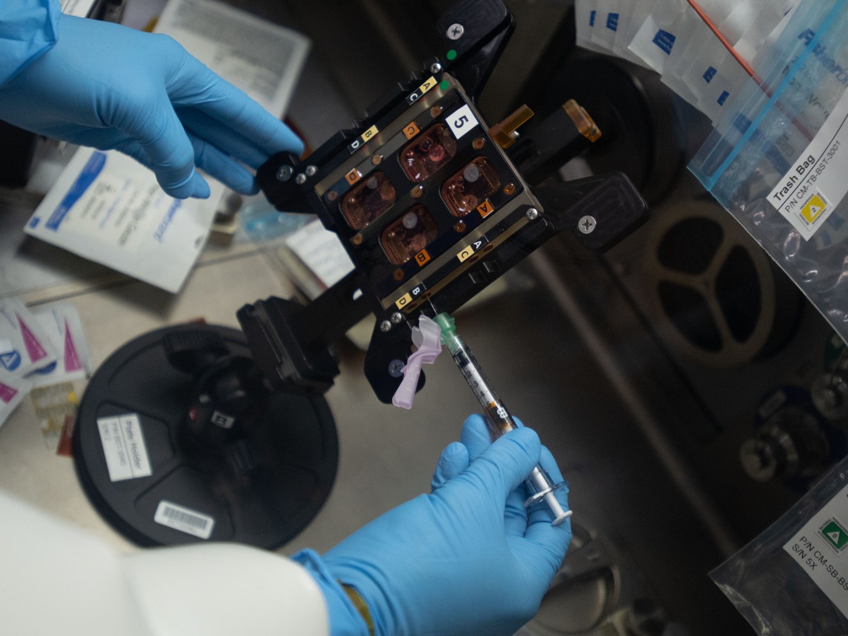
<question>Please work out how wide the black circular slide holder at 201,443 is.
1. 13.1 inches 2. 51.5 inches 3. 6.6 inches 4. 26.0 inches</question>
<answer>3</answer>
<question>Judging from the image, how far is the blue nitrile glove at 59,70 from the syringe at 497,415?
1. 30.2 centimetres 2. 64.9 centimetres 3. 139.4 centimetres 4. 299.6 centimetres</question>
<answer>1</answer>
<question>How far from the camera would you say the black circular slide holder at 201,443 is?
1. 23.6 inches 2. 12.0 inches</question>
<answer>1</answer>
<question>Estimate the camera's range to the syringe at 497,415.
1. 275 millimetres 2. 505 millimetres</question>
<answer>2</answer>
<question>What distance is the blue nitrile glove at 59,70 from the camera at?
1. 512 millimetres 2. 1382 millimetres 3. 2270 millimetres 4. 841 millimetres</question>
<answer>1</answer>
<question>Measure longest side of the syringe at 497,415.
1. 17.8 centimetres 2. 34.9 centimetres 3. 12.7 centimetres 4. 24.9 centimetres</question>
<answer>3</answer>
